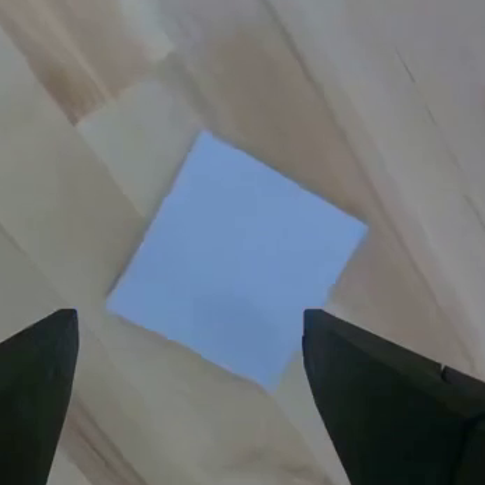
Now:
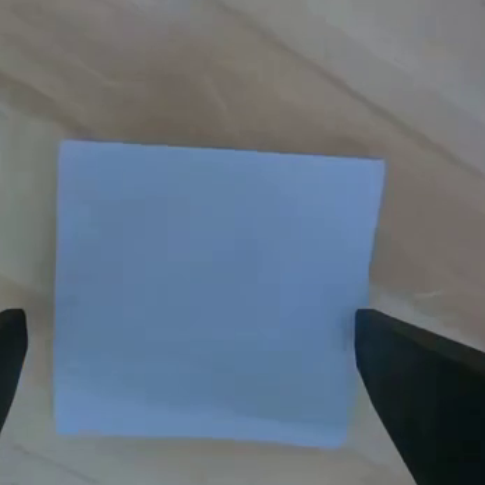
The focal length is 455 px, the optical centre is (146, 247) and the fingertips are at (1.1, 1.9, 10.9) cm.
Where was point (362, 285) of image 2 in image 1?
[323, 294]
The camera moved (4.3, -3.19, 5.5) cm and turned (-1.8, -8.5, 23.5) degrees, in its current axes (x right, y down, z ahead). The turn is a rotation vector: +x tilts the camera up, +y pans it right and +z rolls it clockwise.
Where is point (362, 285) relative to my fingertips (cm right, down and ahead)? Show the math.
Match in image 1: (323, 294)
Lens distortion: small
Corrected for the turn = (323, 294) rotated by (1.8, 8.5, -23.5) degrees = (406, 189)
Shift in y = 189 - 285 = -96 px
Pixels from centre = 189 - 247 = -58 px
Depth = (focal length * move down - pixels from centre * move ahead) / shift = (455 * (-3.19) - (-58) * 5.5) / (-96) = (-1451.45 - (-319)) / (-96) = -1132.45 / (-96) = 11.8 cm
Right of the camera = (x - centre x) * depth / focal length = (362 - 146) * 11.8 / 455 = 5.6 cm
Down from the camera = (y - centre y) * depth / focal length = (285 - 247) * 11.8 / 455 = 1.0 cm
Offset = (right, down, depth) - fingertips = (5.6, 1.0, 11.8) - (1.1, 1.9, 10.9) = (4.5, -0.9, 0.9) cm
Would closing now pinch that exact spot? maybe
